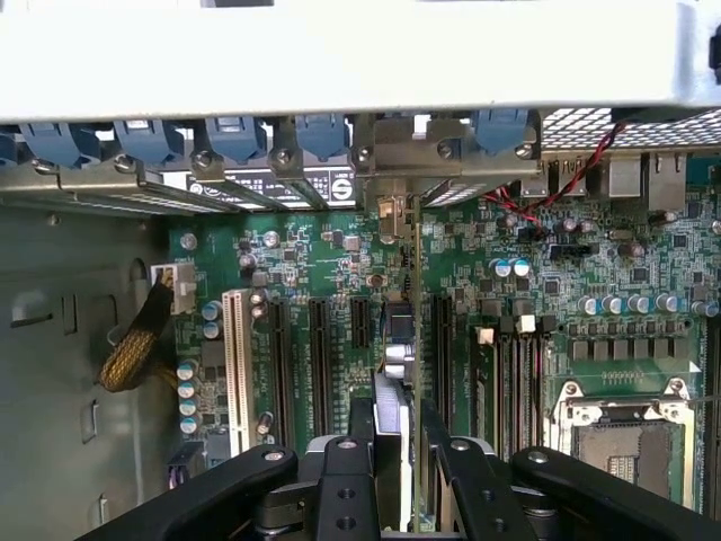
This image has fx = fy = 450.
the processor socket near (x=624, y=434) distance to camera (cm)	22.8
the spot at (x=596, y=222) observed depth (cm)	22.3
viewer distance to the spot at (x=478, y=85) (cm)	7.0
